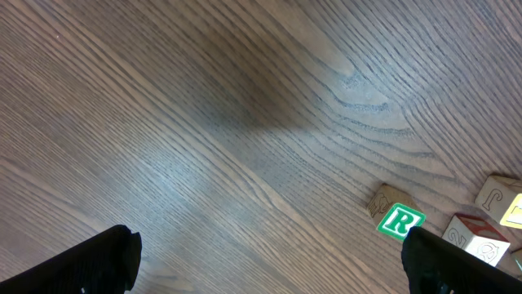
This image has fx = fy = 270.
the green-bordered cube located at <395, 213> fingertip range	16 cm.
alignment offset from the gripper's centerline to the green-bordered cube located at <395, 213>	11 cm to the right / 7 cm down.
